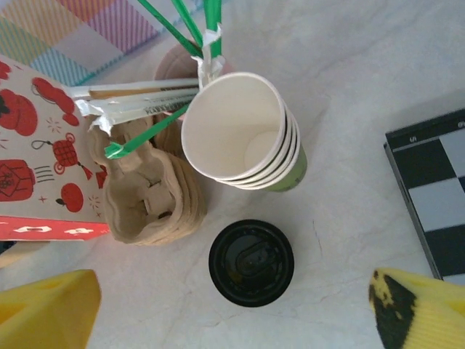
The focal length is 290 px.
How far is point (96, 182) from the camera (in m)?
0.410
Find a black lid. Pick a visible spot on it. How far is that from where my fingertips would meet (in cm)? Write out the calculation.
Where the fingertips would meet: at (233, 283), depth ≈ 9.3 cm
Black lid: at (251, 262), depth ≈ 32.5 cm
Ahead = object depth - fingertip depth = 32.5 - 9.3 = 23.2 cm
Right of the fingertips ≈ 2.3 cm
Down from the fingertips ≈ 6.3 cm
Straight-line distance = sqrt(ahead^2 + right^2 + down^2) = sqrt(23.2^2 + 2.3^2 + 6.3^2) = 24.1 cm
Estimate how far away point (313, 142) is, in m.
0.356
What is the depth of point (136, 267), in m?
0.436
